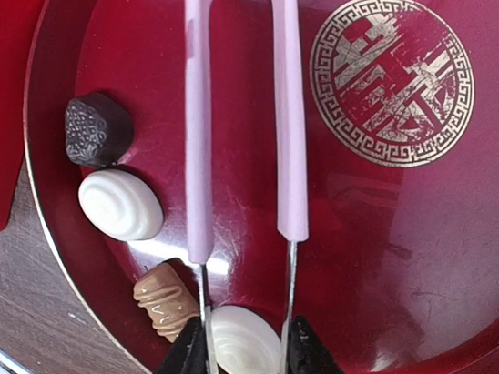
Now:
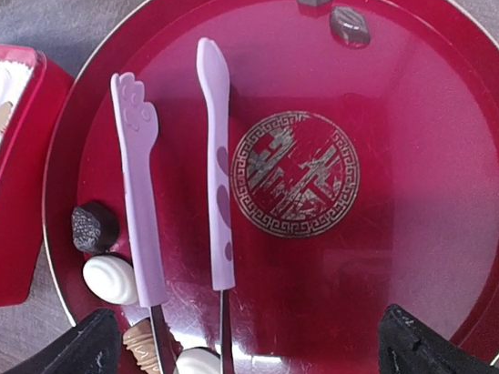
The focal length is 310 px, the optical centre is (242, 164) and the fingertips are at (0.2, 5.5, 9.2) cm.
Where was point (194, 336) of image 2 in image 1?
[234, 289]
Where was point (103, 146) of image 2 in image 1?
[118, 13]
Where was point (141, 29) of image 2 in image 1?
out of view
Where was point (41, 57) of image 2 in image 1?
out of view
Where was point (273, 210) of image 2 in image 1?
[367, 123]
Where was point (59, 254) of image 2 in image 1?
[45, 169]
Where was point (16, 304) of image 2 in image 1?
out of view
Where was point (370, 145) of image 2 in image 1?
[486, 62]
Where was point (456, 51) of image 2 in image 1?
out of view
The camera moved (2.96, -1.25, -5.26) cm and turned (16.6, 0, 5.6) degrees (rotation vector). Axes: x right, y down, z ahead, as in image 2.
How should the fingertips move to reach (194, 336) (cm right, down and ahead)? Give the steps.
In image 1: (234, 289)
Lens distortion: too large to triangulate
Depth by eye ≈ 15.1 cm
Right of the camera ≈ -2.6 cm
Down from the camera ≈ 9.5 cm
From the fingertips = (right, down, depth) − fingertips = (-2.6, 9.5, 15.1) − (0.2, 5.5, 9.2) = (-2.8, 4.0, 5.9) cm
If I closed now, would that point be between the fingertips? no
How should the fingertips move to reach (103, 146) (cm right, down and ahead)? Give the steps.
In image 1: (118, 13)
Lens distortion: too large to triangulate
Depth by eye ≈ 19.0 cm
Right of the camera ≈ -9.2 cm
Down from the camera ≈ -1.2 cm
From the fingertips = (right, down, depth) − fingertips = (-9.2, -1.2, 19.0) − (0.2, 5.5, 9.2) = (-9.4, -6.7, 9.8) cm
If I closed now, would that point be between the fingertips? no
